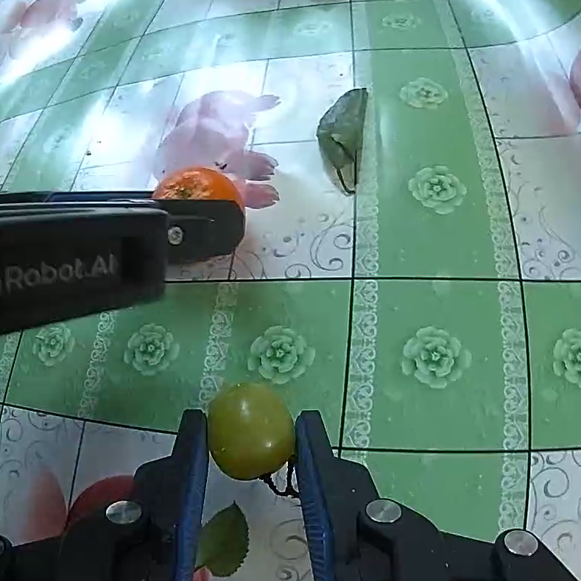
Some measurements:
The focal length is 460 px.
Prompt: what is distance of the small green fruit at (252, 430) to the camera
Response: The depth is 11.0 centimeters.

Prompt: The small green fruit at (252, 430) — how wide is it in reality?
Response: Just about 2.2 centimeters.

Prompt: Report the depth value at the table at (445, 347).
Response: Roughly 13.7 centimeters.

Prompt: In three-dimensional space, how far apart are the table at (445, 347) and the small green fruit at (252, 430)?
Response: Best guess: 7.1 centimeters.

